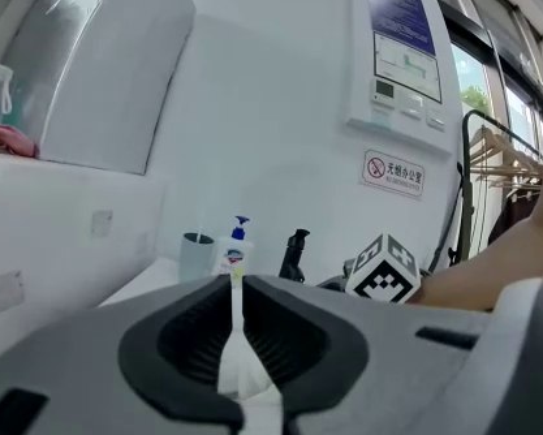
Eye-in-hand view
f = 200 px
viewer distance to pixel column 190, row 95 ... 52.8 cm
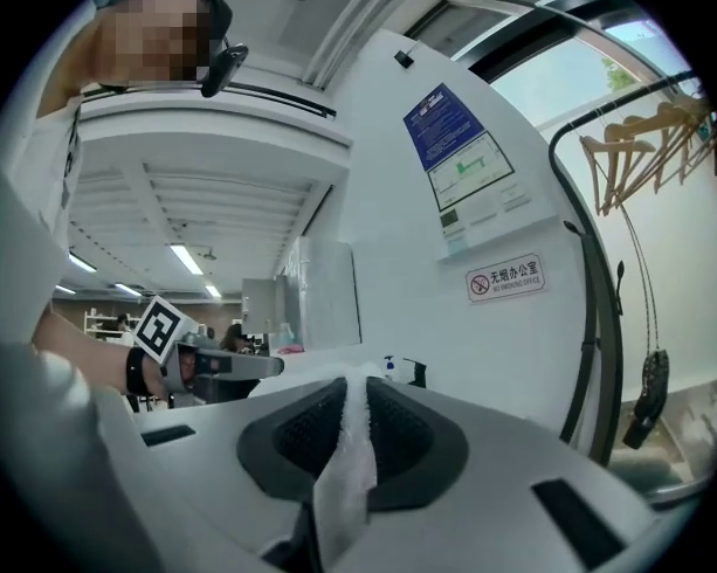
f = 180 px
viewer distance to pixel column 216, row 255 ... 272.7 cm
